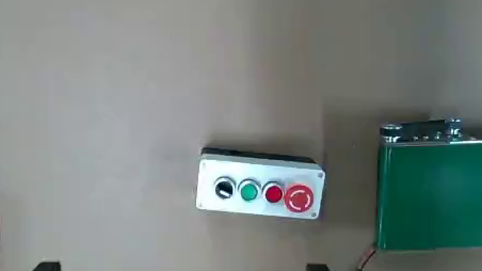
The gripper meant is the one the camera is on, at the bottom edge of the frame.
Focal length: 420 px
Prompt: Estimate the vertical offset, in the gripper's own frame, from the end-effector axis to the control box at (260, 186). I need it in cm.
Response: down: 7

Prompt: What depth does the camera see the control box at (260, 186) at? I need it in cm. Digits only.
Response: 56

